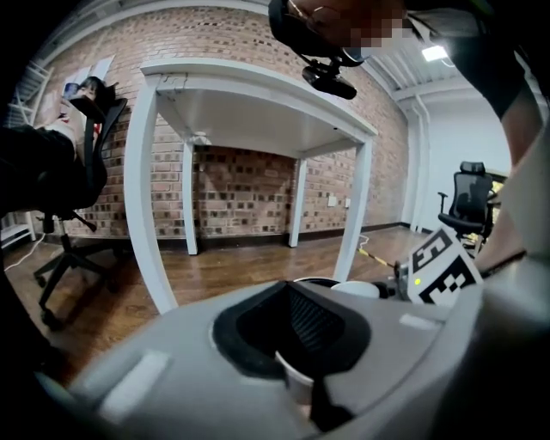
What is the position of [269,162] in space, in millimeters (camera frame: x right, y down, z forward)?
(-69, -362, 813)

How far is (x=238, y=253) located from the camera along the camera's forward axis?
0.790 m

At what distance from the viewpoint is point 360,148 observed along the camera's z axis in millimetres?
424

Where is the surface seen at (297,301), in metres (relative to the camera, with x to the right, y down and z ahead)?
(0.013, 0.063, 0.086)

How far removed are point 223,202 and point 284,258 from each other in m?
0.519

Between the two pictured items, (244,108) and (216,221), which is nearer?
(244,108)

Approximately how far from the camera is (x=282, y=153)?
74.9 cm

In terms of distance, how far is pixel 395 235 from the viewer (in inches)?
55.30

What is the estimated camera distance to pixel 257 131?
491 mm

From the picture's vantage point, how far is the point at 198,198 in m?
0.693

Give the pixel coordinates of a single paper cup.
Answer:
(297,377)

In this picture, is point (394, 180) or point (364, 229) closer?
point (364, 229)

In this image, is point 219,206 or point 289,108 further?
point 219,206

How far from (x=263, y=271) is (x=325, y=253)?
493mm

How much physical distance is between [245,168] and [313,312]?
2.693 ft

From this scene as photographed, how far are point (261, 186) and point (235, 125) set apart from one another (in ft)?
1.438

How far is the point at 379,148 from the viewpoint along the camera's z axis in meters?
1.257

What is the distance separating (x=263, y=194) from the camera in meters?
0.848
